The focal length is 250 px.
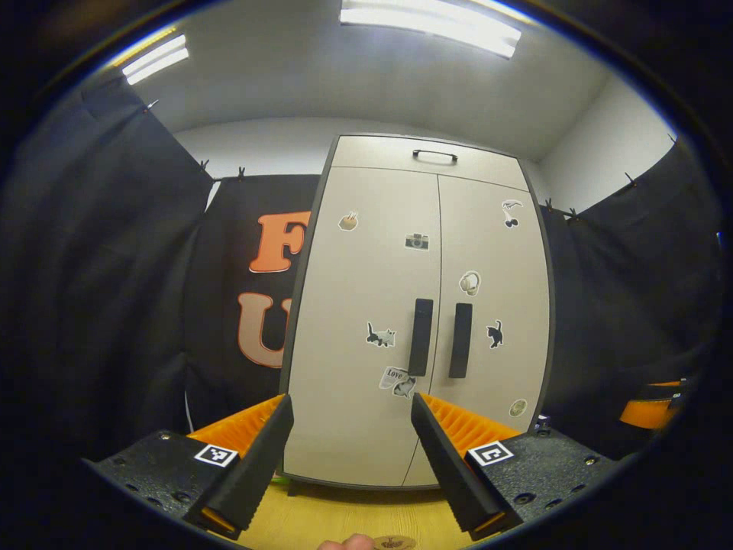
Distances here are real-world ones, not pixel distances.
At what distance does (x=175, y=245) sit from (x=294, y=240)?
50.6 centimetres

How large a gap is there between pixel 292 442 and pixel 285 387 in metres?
0.132

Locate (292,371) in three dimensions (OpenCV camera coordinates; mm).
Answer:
(-127, 191, 381)

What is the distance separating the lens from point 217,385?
2.402 feet

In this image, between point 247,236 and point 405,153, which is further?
point 247,236

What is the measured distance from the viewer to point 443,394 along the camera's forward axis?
14.47 inches

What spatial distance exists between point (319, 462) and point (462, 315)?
0.412 meters

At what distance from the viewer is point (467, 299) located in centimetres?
42.1

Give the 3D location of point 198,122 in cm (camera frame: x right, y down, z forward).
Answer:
(-207.6, -222.1, 193.8)

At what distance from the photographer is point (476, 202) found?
489 mm

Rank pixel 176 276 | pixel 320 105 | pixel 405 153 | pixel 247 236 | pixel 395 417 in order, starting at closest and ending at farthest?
pixel 395 417
pixel 405 153
pixel 176 276
pixel 247 236
pixel 320 105

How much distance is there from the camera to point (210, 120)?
6.419ft

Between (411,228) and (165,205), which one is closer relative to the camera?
(411,228)

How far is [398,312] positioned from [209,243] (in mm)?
906

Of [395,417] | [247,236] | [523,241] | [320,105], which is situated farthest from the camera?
[320,105]

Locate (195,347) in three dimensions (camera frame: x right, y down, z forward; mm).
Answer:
(-646, 311, 722)

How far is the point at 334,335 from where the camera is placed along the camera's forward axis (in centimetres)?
40.4

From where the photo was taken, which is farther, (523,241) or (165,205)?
(165,205)

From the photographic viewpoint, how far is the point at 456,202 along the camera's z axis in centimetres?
49.0

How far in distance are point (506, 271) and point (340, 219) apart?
1.171ft

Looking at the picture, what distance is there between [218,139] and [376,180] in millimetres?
2638

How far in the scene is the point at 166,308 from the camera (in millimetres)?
656

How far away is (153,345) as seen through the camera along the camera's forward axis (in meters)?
0.550
